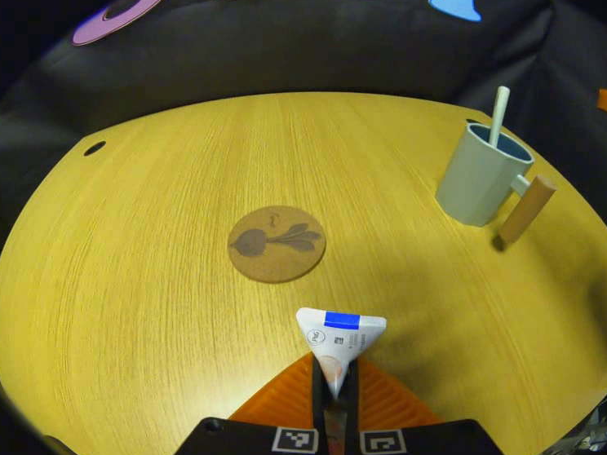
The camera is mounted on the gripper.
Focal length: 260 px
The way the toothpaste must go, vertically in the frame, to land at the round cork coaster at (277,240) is up.
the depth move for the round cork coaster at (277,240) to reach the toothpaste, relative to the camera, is closer
